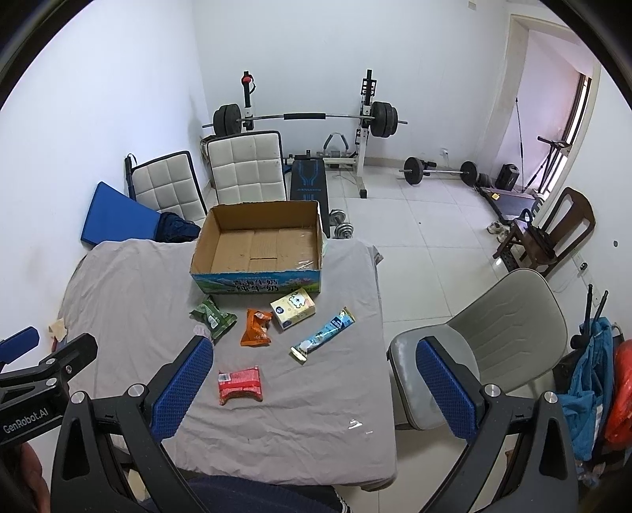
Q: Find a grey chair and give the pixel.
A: (494, 336)
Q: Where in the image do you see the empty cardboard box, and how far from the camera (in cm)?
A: (259, 241), 75.3 centimeters
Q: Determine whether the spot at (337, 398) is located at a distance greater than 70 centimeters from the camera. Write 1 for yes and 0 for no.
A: 0
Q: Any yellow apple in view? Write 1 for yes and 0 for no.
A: 0
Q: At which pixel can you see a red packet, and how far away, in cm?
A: (240, 385), 47.1 centimeters
